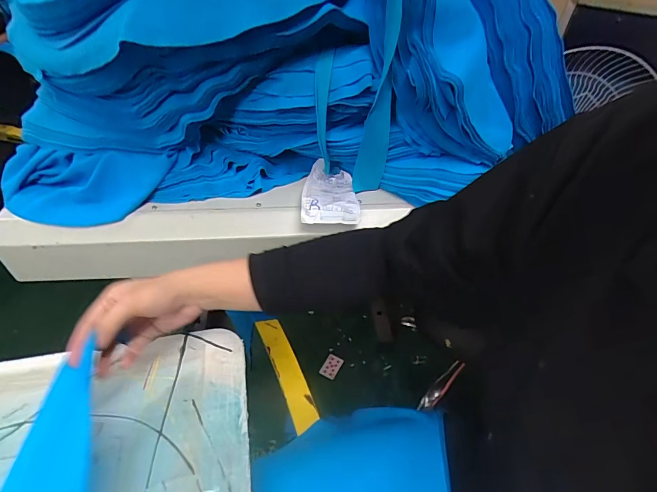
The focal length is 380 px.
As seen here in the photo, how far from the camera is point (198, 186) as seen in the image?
1.708 feet

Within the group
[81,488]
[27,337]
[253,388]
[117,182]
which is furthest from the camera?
[27,337]

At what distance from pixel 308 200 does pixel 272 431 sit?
101.5 cm

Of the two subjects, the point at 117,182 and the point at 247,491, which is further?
the point at 117,182

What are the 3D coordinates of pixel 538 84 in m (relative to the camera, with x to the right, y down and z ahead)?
(0.251, -0.193, 0.449)

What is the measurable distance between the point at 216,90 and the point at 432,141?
273 millimetres

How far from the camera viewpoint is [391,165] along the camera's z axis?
507 mm

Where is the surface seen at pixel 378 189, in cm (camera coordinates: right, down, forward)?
(7.1, -8.2, 54.1)

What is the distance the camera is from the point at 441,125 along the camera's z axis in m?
0.453

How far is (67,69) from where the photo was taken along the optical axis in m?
0.434

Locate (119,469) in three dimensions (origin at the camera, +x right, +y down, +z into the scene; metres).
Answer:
(-0.217, 0.231, 0.389)

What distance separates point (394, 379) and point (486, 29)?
4.022ft

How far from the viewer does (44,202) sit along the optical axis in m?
0.496

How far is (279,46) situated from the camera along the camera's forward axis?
0.400m

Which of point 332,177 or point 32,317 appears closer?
point 332,177

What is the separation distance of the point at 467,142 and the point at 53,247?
21.11 inches

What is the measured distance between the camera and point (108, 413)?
0.430m

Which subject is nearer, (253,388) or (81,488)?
(81,488)

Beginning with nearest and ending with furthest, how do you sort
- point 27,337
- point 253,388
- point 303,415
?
point 303,415
point 253,388
point 27,337

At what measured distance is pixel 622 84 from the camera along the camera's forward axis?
0.705 metres

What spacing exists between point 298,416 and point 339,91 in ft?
1.551

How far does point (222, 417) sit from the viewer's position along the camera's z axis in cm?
43.2

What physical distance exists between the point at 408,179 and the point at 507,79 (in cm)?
16.2
